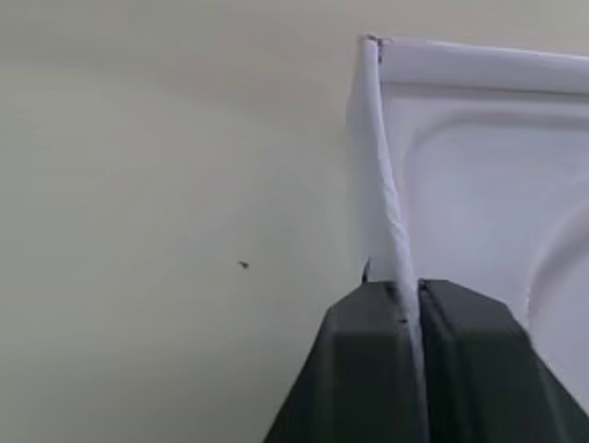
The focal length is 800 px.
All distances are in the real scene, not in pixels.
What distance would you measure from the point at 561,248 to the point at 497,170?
15 mm

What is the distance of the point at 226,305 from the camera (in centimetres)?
10.7

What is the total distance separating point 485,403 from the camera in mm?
67

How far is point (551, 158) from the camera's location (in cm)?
11.5

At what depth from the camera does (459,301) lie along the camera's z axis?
0.083 meters

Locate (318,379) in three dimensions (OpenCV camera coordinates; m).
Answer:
(0.002, 0.014, 0.070)

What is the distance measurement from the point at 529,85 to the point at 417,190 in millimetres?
25

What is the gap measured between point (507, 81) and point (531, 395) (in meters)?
0.060

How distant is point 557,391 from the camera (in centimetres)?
7.0

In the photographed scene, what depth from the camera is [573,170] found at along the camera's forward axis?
0.377ft

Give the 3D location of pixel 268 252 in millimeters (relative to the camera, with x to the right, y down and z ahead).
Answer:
(-3, 4, 110)

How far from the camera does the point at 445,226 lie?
107 mm

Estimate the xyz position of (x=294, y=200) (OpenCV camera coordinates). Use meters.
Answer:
(0.000, -0.003, 0.112)

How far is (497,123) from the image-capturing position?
11.5 cm

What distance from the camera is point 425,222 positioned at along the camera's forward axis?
10.7 cm
